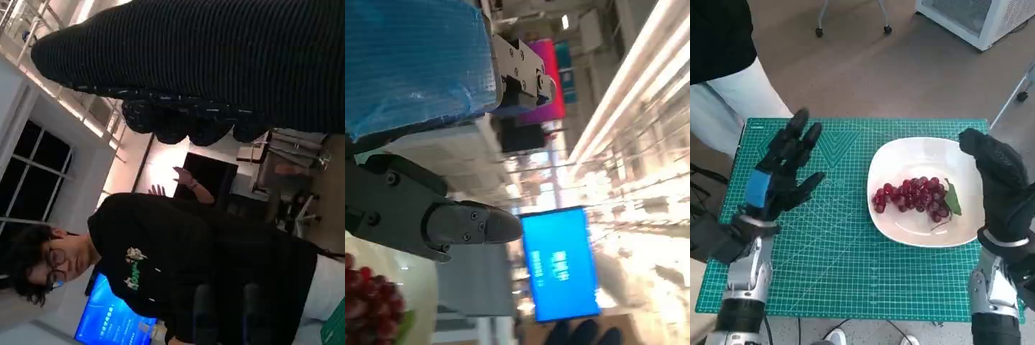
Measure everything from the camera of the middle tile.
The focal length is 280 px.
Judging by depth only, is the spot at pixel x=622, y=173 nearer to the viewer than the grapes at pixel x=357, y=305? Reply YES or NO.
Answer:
NO
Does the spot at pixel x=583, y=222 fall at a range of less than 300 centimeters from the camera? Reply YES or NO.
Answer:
YES
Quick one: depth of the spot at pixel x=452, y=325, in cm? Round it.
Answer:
Its depth is about 127 centimeters.
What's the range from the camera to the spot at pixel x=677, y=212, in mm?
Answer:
Close to 3953 millimeters.
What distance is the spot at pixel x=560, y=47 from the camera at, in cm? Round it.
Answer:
The depth is 487 centimeters.
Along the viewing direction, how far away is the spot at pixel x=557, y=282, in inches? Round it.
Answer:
Close to 55 inches.
